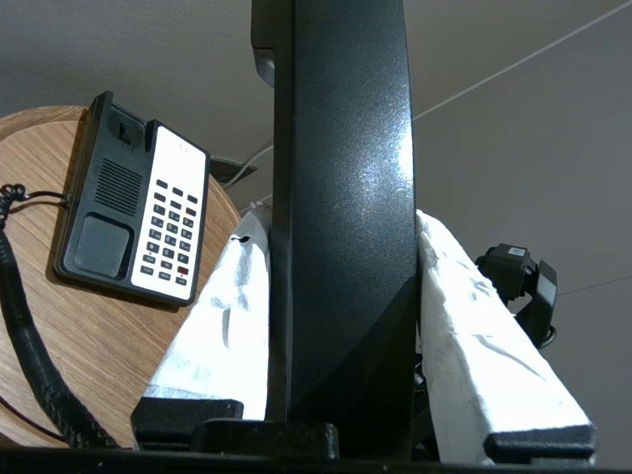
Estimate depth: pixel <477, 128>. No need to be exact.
Approximately 40 inches
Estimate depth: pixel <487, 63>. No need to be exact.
Approximately 36 inches
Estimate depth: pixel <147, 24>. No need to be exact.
Approximately 20 inches
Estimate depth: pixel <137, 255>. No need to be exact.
Approximately 17 inches
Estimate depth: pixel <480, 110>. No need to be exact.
Approximately 39 inches
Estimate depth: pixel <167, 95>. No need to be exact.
Approximately 25 inches
